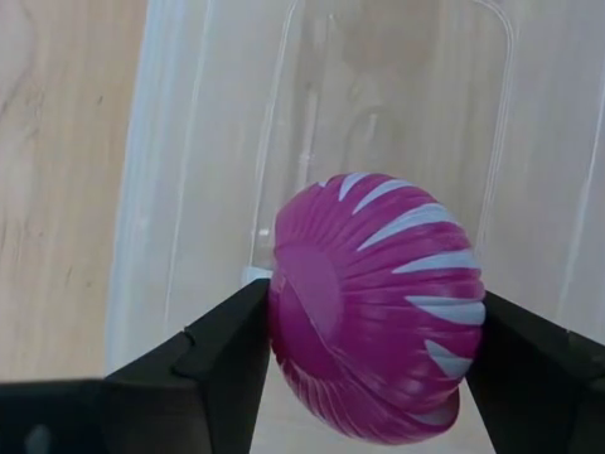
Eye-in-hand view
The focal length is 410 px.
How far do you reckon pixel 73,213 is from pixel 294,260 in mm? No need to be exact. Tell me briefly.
Roughly 111mm in a straight line.

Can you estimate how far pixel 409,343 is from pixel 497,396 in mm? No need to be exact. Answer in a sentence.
I'd say 24mm.

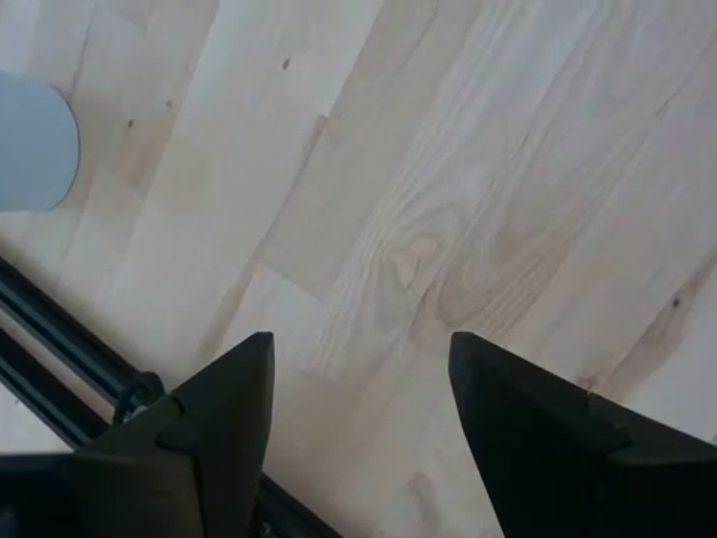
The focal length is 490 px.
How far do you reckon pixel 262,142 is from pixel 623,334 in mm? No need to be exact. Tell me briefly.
Roughly 214mm in a straight line.

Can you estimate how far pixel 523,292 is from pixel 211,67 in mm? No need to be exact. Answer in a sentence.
I'd say 220mm.

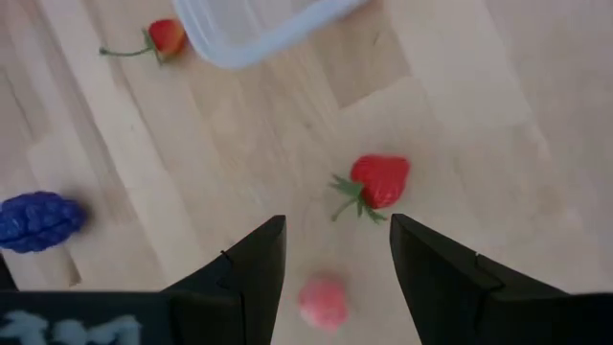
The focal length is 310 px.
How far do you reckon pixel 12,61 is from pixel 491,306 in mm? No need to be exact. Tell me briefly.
Roughly 385mm in a straight line.

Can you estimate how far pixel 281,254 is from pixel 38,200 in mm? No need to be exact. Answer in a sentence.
I'd say 254mm.

